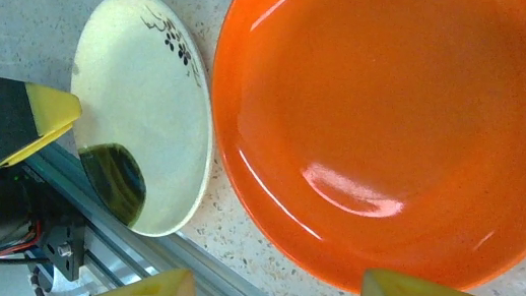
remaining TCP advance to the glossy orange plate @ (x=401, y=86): 7.8 cm
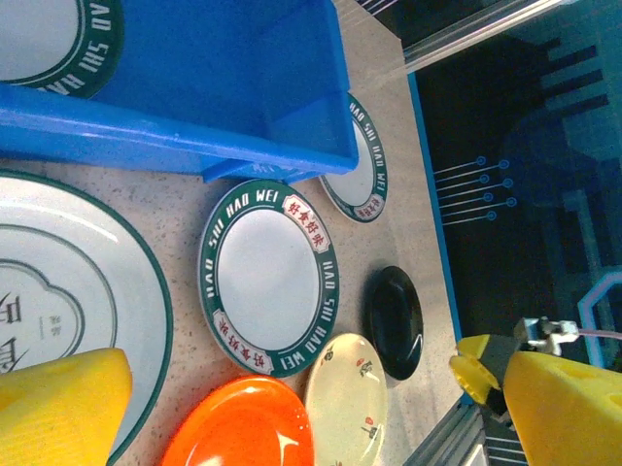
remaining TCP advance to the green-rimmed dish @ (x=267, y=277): 22.9 cm
